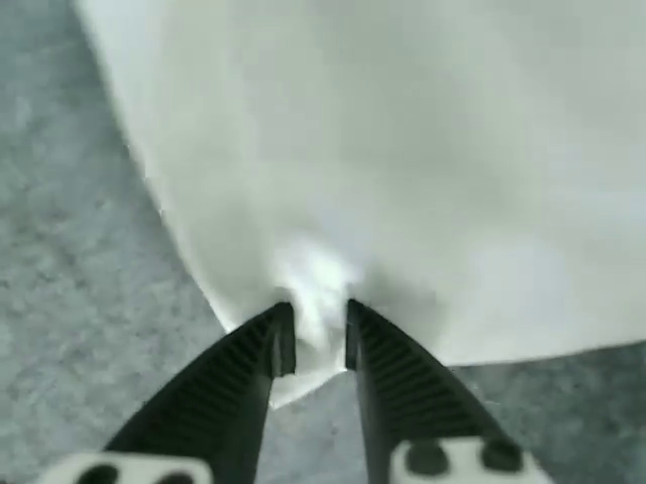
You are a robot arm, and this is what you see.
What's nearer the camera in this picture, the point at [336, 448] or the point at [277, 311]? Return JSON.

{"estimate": "point at [277, 311]"}

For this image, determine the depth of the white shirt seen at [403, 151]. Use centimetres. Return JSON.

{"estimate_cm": 10.3}

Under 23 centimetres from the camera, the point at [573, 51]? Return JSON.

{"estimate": true}

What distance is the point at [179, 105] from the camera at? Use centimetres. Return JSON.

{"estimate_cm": 9.4}

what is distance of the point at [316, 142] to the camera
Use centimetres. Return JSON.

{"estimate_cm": 10.0}

